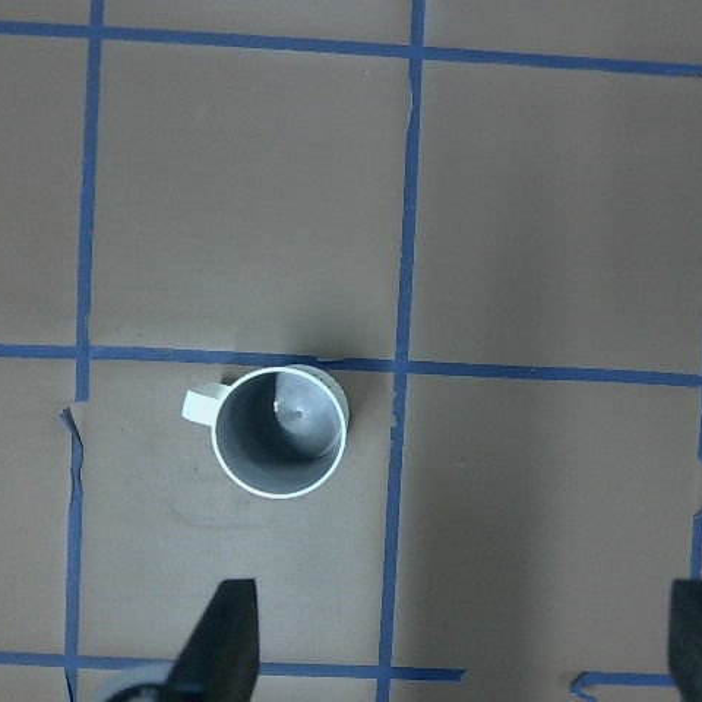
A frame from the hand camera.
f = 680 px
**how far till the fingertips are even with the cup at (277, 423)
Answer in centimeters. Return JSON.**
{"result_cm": 35.7}

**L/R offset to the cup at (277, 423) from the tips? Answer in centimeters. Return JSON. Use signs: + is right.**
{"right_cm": -11.4}

